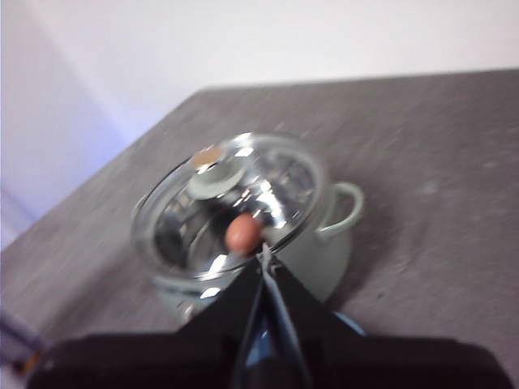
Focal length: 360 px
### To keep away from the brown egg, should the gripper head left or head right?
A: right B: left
A

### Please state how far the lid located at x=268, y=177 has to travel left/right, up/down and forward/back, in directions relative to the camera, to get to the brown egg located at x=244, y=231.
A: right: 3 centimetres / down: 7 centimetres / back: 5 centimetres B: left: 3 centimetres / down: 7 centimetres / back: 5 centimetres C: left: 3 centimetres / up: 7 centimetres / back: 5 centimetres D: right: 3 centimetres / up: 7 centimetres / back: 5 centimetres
B

